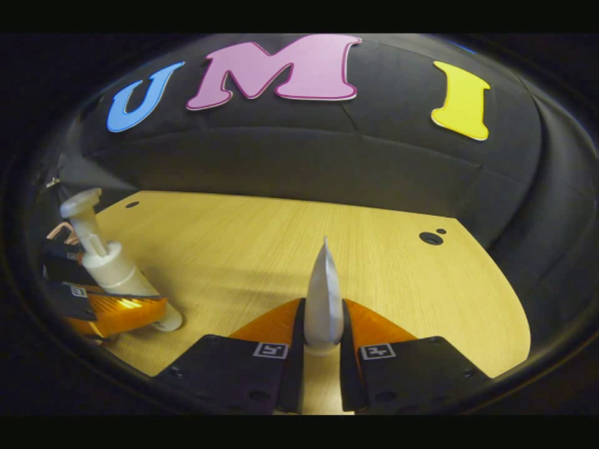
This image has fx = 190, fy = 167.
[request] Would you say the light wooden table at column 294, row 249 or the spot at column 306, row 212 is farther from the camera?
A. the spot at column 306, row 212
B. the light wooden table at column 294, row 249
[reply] A
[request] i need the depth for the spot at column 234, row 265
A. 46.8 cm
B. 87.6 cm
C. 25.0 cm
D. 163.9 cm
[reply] C
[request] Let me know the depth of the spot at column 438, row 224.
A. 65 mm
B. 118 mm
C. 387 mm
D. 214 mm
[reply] C
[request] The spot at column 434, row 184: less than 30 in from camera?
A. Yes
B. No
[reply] A
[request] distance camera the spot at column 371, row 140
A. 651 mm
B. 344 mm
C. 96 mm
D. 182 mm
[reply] B
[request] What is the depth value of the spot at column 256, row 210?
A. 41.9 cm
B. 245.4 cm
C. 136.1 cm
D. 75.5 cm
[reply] A
